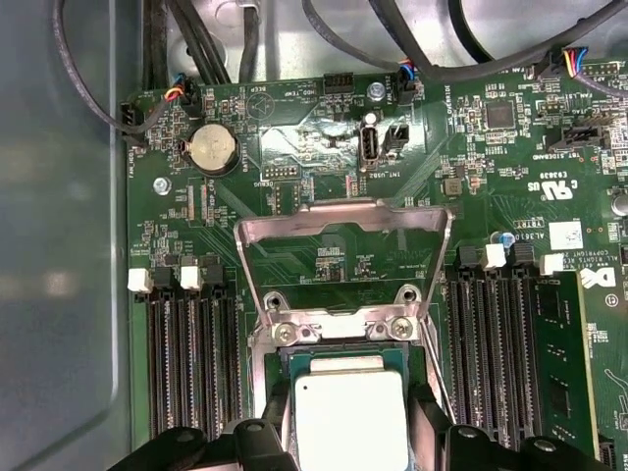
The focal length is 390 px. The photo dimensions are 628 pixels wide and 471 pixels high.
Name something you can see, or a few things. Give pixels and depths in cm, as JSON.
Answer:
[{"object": "round coin battery", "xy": [213, 147], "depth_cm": 16.2}, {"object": "cover", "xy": [343, 213], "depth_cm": 10.3}, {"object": "chip", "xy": [351, 421], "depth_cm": 14.8}]

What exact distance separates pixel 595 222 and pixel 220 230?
0.156m

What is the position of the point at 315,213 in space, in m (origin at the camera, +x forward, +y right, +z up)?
(0.104, 0.001, 0.008)

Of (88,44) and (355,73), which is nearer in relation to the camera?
(88,44)

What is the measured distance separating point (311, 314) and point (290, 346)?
0.64 inches

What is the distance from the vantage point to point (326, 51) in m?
0.184

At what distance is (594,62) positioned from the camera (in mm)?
165

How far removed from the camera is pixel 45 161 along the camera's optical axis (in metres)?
0.125

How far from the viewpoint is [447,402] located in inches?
5.95

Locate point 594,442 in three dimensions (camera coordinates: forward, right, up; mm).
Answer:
(123, 90, -63)

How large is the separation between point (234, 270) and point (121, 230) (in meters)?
0.051

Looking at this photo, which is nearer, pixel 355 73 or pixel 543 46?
pixel 543 46

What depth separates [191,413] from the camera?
0.158 meters

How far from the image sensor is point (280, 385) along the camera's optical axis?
0.157 meters

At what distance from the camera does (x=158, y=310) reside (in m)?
0.159

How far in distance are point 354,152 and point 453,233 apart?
0.175ft

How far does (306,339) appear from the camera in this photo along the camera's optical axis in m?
0.153
